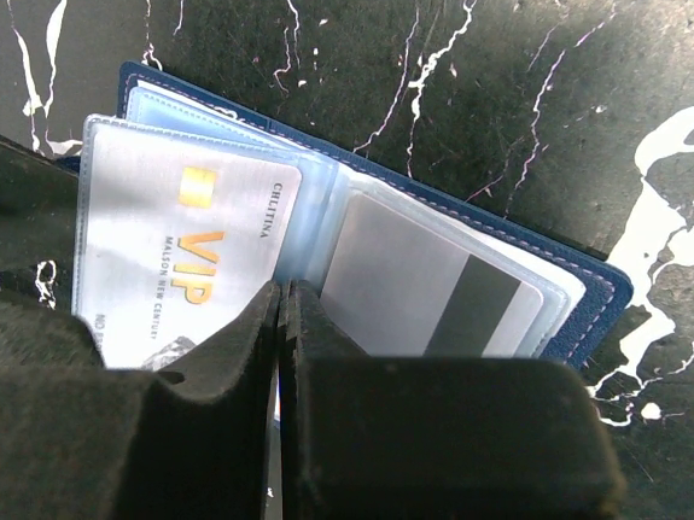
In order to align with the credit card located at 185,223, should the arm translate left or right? Left
